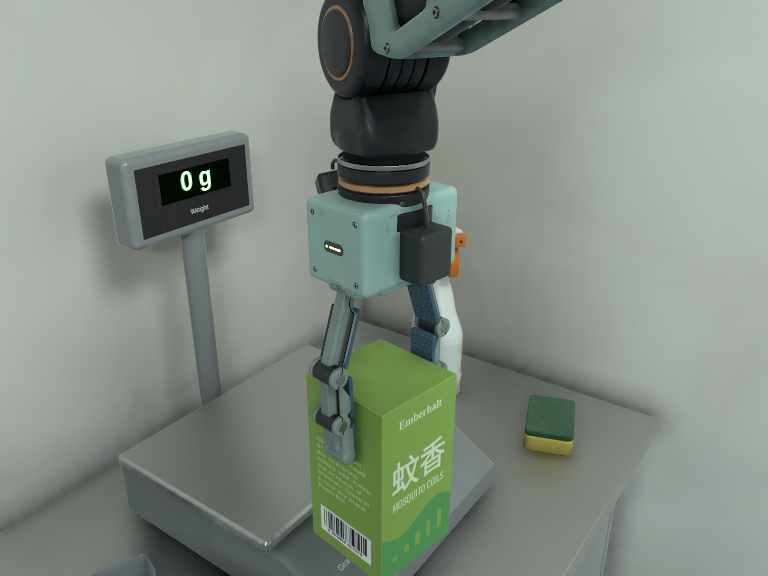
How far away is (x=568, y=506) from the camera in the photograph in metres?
0.844

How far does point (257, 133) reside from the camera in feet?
3.249

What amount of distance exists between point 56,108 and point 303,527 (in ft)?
1.683

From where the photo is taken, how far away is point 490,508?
841 millimetres

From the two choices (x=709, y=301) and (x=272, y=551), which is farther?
(x=709, y=301)

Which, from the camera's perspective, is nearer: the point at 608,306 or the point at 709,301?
the point at 709,301

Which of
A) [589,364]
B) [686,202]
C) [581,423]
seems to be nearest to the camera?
[686,202]

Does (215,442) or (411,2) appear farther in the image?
(215,442)

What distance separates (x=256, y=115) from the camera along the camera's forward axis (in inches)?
38.60

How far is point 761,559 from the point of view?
3.332 feet

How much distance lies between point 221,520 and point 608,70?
2.386 feet

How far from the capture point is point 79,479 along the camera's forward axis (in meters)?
0.881

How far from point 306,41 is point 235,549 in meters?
0.712

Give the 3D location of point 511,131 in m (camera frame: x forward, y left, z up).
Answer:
(1.022, -0.189, 0.231)

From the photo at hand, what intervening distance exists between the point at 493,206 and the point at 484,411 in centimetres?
31.7

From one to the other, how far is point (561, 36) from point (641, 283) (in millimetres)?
360

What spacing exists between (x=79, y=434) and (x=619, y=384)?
766mm

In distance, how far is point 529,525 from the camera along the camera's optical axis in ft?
2.672

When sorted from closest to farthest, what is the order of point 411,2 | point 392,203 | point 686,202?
point 411,2 < point 392,203 < point 686,202

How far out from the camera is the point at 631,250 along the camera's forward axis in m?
0.976

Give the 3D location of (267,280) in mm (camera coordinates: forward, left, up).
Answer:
(1082, 182, 12)

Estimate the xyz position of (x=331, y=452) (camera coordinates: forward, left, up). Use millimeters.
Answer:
(523, 40, -124)

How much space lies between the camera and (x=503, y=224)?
1.082 m
